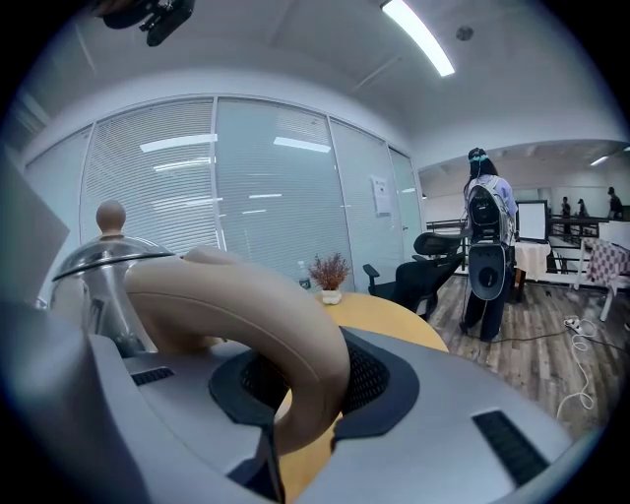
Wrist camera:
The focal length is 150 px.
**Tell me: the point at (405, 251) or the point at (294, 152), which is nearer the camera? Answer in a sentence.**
I'd say the point at (294, 152).

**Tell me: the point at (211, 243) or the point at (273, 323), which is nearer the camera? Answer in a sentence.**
I'd say the point at (273, 323).

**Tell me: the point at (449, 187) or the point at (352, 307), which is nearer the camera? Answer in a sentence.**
I'd say the point at (352, 307).

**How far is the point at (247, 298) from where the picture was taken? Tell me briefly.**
Estimated at 54 mm.

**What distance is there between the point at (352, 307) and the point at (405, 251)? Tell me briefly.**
1790 mm

